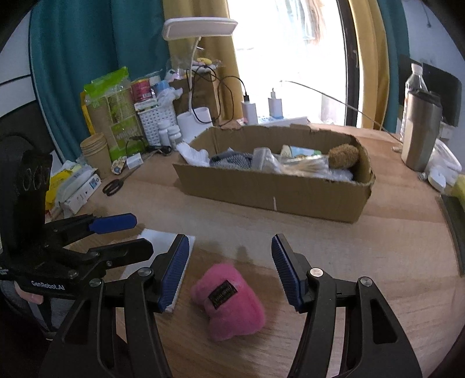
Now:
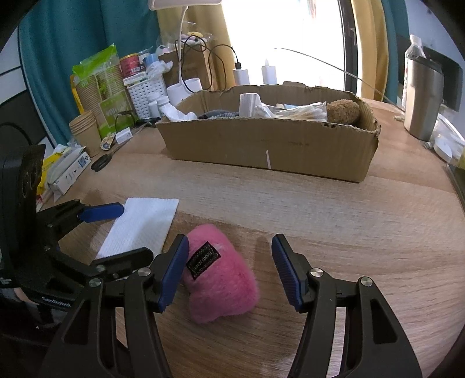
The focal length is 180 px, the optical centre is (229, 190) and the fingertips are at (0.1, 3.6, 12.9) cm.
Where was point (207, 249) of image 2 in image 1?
[227, 285]
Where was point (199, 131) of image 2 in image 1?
[213, 177]
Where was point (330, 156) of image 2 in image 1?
[329, 204]
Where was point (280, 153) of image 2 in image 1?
[285, 199]
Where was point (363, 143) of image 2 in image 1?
[358, 194]
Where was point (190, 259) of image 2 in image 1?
[212, 292]
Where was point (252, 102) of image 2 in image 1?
[264, 156]
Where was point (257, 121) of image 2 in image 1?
[267, 175]
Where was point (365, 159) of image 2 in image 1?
[359, 205]
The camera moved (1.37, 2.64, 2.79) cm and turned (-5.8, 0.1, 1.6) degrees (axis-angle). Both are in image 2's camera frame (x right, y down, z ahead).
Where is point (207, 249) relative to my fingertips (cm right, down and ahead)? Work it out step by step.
In image 1: (227, 285)
Lens distortion: significant, but it mostly cancels in the depth
Corrected for the turn = (227, 285) rotated by (5.8, -0.1, -1.6) degrees = (229, 263)
Disparity in x = 229 − 207 = 22 px
Pixels from centre = 229 − 229 = 0 px
Depth = (focal length × move right − pixels from centre × move ahead) / disparity = (180 × 1.37 − 0 × 2.79) / 22 = (246.6 − 0) / 22 = 246.6 / 22 = 11.2 cm
Right of the camera = (x − centre x) × depth / focal length = (207 − 229) × 11.2 / 180 = -1.4 cm
Down from the camera = (y − centre y) × depth / focal length = (249 − 190) × 11.2 / 180 = 3.7 cm
From the fingertips = (right, down, depth) − fingertips = (-1.4, 3.7, 11.2) − (0.1, 3.6, 12.9) = (-1.5, 0.1, -1.7) cm
Between the fingers? yes
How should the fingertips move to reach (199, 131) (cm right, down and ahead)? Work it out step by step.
In image 1: (213, 177)
Lens distortion: too large to triangulate
Depth by eye ≈ 19.0 cm
Right of the camera ≈ -3.4 cm
Down from the camera ≈ -6.5 cm
From the fingertips = (right, down, depth) − fingertips = (-3.4, -6.5, 19.0) − (0.1, 3.6, 12.9) = (-3.5, -10.1, 6.1) cm
Between the fingers? no
